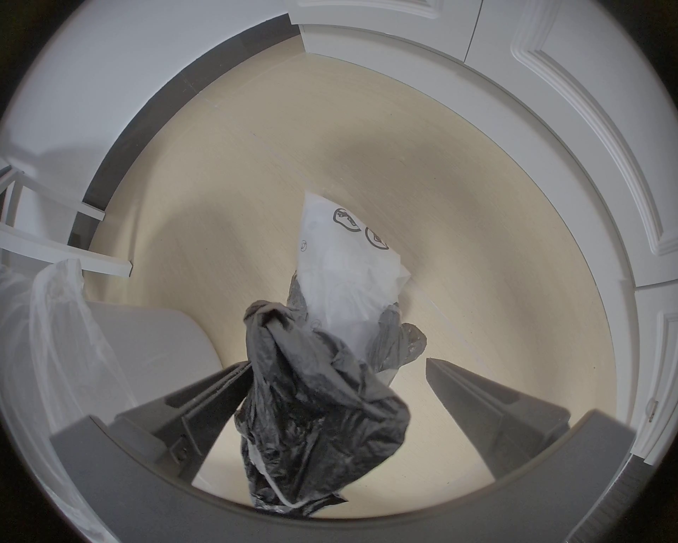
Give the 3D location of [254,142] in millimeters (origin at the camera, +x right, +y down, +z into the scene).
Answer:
(-132, -201, 230)

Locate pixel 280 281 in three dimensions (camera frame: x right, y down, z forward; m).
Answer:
(-0.064, 0.010, 0.194)

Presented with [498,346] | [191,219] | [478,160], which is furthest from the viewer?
[191,219]

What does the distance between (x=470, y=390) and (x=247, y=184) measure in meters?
0.292

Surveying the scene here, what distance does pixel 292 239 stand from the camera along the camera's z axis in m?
0.198

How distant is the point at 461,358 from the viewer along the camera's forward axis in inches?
6.34

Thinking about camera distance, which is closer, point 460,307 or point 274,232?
point 460,307

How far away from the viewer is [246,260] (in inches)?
7.96

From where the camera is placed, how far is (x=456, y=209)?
0.606 ft

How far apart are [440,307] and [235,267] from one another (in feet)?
0.776

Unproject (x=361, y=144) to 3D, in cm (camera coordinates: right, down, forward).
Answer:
(2.8, -16.8, 20.9)

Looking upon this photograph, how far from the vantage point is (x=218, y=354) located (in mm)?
190

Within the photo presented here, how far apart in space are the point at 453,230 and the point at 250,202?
248 mm

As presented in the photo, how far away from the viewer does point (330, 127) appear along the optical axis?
0.219m

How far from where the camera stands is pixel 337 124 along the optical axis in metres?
0.219

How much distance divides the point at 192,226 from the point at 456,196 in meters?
0.360

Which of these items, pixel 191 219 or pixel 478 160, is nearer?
pixel 478 160

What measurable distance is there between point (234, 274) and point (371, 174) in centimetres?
20.3

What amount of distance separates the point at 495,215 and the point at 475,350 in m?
0.163

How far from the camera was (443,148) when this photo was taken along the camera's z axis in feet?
0.649

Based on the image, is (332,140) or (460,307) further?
(332,140)

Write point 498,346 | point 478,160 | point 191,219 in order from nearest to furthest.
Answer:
point 498,346 < point 478,160 < point 191,219

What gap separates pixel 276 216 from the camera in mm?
205
